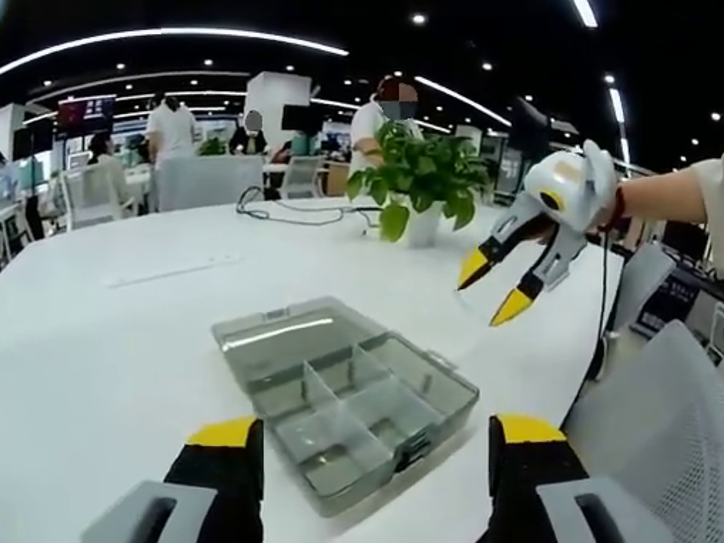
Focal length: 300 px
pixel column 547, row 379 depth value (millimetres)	309
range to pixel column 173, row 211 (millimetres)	917
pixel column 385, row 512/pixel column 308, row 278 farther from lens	pixel column 308, row 278
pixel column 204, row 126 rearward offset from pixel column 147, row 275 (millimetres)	4669
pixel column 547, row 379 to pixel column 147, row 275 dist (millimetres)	658
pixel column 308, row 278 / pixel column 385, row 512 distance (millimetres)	398
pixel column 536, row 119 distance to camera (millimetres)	1733
